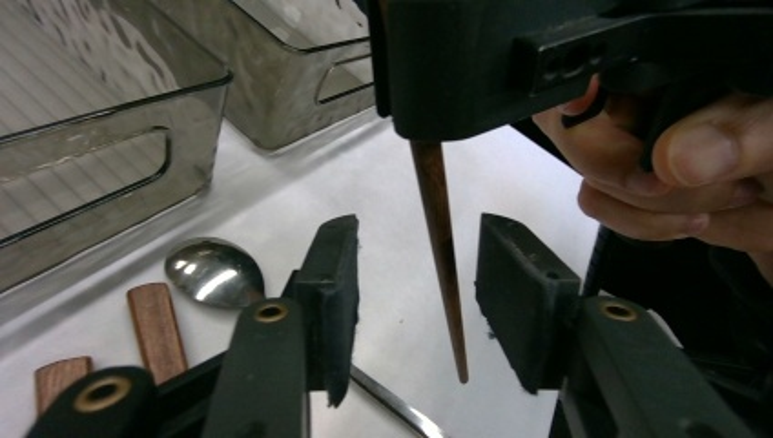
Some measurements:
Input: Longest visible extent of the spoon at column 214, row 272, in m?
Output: approximately 0.048 m
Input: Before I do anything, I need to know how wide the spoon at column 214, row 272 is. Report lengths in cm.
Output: approximately 3.4 cm
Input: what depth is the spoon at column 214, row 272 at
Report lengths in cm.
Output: approximately 19.7 cm
